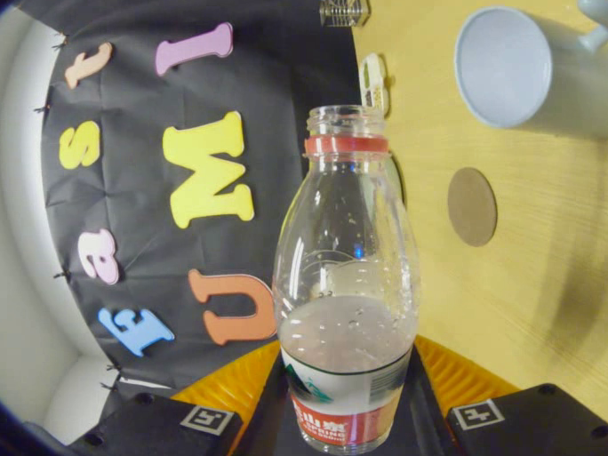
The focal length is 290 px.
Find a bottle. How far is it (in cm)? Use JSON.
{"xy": [344, 282], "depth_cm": 9.5}
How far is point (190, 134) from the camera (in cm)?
76.4
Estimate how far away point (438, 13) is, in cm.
26.5
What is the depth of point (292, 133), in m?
0.802
